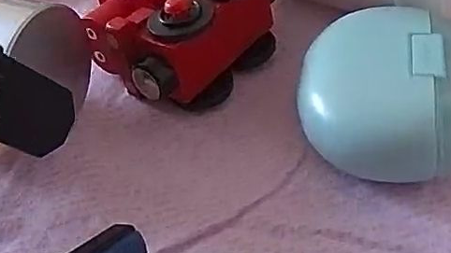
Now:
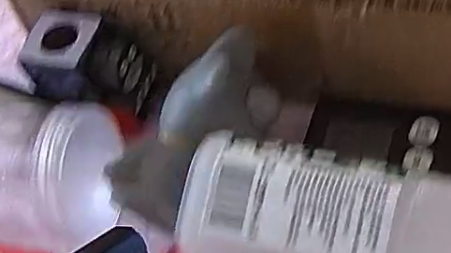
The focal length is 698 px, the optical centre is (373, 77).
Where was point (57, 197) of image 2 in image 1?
out of view
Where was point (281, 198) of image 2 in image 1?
out of view
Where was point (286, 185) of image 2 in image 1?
out of view
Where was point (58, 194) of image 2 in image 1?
out of view
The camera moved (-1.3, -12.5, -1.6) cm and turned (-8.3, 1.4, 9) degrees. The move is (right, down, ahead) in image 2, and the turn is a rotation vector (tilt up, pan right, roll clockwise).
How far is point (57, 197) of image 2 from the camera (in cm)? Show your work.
Match in image 1: out of view, so can't triangulate
Depth by eye ≈ 22.0 cm
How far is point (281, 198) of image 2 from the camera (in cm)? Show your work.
Match in image 1: out of view, so can't triangulate
Depth by eye ≈ 18.9 cm
